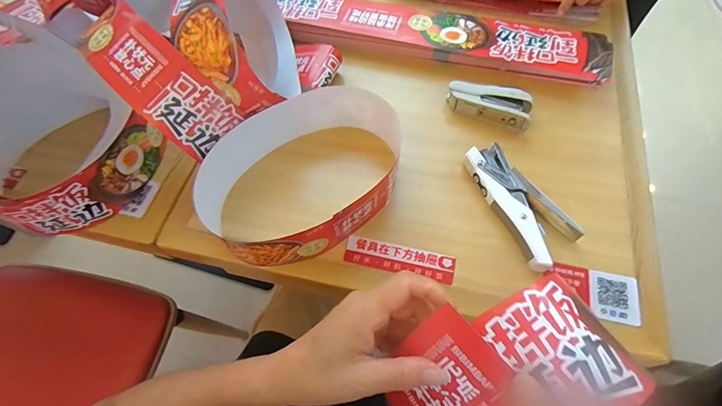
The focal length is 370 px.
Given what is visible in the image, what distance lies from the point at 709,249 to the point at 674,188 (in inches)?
9.73

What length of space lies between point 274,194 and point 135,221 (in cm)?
17.7

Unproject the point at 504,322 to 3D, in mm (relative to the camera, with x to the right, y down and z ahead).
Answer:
(88, 73, 228)

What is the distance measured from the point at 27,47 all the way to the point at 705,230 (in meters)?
1.865

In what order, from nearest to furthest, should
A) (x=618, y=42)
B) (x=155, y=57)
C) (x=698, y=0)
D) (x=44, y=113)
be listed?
(x=155, y=57) < (x=44, y=113) < (x=618, y=42) < (x=698, y=0)

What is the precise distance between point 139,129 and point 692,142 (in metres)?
1.798

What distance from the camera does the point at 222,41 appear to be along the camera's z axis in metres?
0.404

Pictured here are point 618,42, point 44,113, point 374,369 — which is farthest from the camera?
point 618,42

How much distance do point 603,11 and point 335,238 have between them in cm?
58.4

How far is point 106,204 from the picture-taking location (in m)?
0.468

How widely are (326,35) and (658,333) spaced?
0.584m

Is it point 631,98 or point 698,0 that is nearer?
point 631,98

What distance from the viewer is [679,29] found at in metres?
1.836

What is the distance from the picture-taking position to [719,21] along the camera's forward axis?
1.711 metres

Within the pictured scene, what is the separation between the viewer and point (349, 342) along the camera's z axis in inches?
9.72

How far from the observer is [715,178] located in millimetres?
1325

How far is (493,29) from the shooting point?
577 mm

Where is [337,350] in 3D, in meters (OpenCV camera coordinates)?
(-0.015, 0.098, 0.246)

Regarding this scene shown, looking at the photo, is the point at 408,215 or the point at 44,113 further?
the point at 44,113

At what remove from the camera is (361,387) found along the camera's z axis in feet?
0.805

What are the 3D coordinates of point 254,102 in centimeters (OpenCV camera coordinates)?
(-12.7, -12.0, 44.4)

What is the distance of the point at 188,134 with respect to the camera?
16.67 inches

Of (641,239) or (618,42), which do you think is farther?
(618,42)
